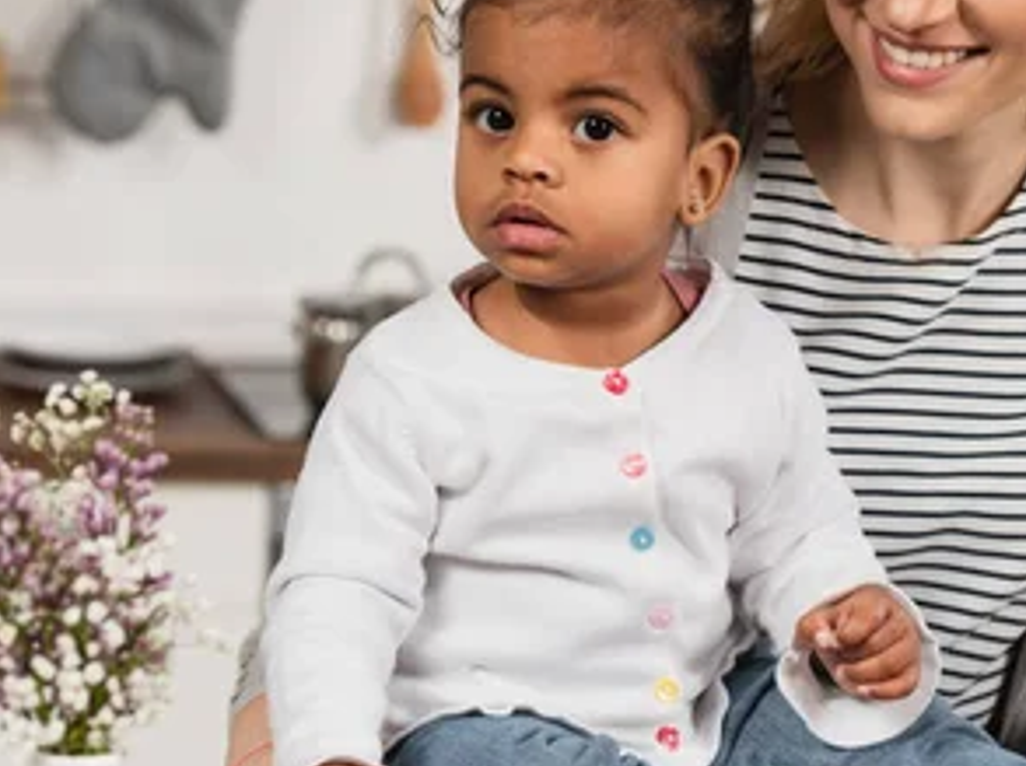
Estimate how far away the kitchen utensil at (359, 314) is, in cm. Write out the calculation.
Edges: (418, 258), (301, 395)
True span ~ 19.5 cm
Span in pixels = sqrt((418 - 301)**2 + (395 - 258)**2) = 180 px
Focal length ~ 3330 px
Distance from the camera = focal length * true span / span in pixels = 3330 * 19.5 / 180 = 360.8 cm
